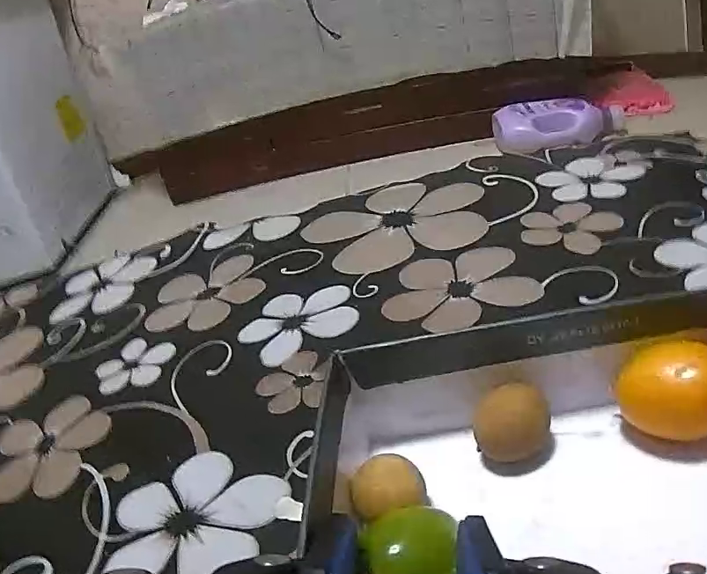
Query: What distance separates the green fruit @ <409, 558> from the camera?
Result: 5.9 inches
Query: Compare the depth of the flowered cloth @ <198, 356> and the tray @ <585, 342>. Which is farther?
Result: the flowered cloth
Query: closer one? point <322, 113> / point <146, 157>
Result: point <322, 113>
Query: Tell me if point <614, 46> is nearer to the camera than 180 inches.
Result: yep
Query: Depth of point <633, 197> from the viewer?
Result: 13.4 inches
